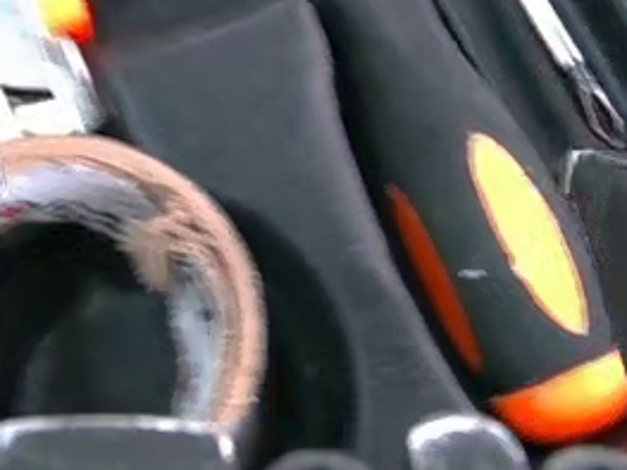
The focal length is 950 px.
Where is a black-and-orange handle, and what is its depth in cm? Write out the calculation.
Pixel: (485, 227)
Edges: (392, 224), (536, 156)
Size in pixels = √((536 - 392)² + (224 - 156)²) = 159 px
Real size ≈ 2.4 cm
Depth = focal length × real size / size in pixels = 950 × 2.4 / 159 = 14.3 cm
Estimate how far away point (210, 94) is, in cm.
14.1
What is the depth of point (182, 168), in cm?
13.6
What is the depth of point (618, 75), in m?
0.156
